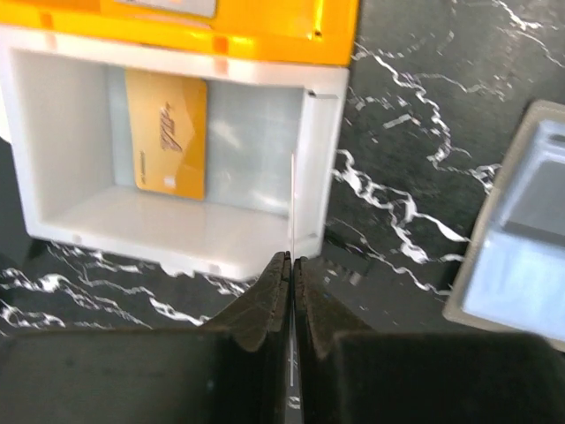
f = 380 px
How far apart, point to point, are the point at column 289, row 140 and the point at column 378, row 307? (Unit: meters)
0.150 m
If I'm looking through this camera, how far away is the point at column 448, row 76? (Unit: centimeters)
22.8 cm
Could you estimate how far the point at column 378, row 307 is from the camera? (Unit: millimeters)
302 mm
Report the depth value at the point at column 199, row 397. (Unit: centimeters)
3.0 cm
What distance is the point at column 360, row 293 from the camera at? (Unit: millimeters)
301 mm
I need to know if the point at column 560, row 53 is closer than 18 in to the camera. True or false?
true
